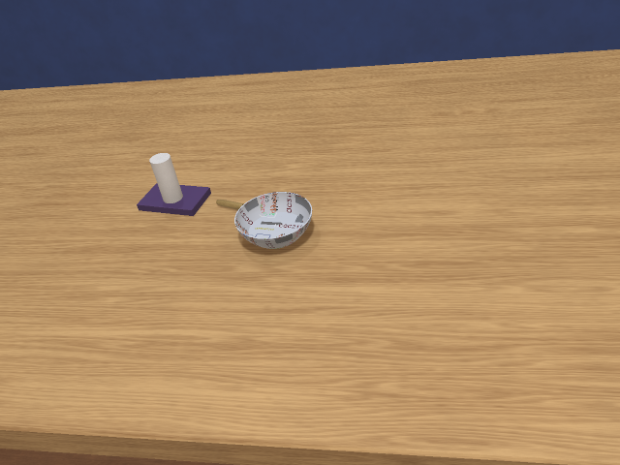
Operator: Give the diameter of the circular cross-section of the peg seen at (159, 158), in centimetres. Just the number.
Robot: 2
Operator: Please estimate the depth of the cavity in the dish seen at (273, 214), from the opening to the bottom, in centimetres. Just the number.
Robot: 2
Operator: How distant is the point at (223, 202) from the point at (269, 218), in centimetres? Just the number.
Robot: 6
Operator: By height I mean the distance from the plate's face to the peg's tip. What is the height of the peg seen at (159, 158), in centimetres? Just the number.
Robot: 5
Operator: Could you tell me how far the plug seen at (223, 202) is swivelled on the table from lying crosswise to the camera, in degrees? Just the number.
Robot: 27
